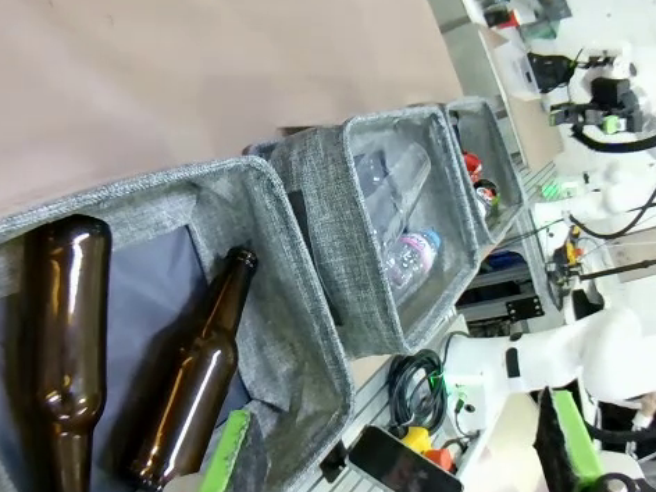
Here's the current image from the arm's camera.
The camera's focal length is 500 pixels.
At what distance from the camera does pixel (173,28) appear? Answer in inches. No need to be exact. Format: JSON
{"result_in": 17}
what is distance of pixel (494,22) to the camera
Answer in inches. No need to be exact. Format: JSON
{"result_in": 77}
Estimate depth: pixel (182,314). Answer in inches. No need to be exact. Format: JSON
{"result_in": 15}
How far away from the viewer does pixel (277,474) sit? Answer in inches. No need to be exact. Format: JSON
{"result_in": 13}
